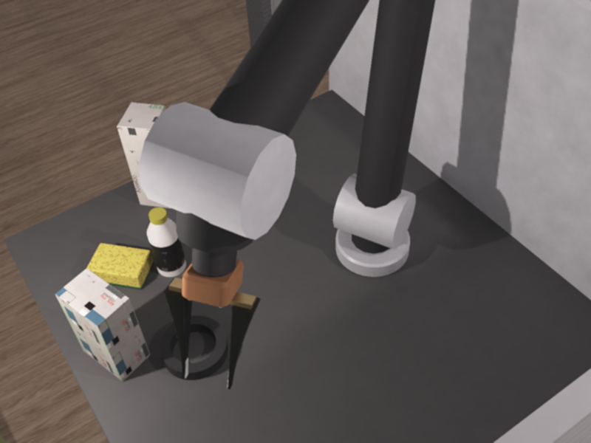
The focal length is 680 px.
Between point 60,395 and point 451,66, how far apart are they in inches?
59.97

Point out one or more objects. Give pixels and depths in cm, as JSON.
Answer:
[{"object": "box", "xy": [104, 323], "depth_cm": 100.4}, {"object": "sponge", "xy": [122, 265], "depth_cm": 122.9}]

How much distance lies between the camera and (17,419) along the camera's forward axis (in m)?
2.012

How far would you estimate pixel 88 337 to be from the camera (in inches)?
42.17

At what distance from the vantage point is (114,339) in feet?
3.415

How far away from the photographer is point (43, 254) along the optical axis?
1.306 meters

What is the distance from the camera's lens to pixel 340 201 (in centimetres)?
117.4

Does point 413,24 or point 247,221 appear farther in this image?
point 413,24

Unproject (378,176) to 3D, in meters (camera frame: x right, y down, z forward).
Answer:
(0.135, -0.074, 1.112)

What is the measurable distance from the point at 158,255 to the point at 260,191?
62.9cm

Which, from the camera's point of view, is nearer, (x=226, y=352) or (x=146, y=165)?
(x=146, y=165)

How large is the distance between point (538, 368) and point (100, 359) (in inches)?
27.96

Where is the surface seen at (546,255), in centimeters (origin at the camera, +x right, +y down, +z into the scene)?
(45.2, 6.2, 123.1)

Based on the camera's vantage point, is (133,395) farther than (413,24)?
Yes

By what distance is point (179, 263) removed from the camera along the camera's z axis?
1.240 metres

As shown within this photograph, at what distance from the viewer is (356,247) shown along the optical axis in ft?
4.065

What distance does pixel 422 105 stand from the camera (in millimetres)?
1342

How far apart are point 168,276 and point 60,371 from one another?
105.7 centimetres
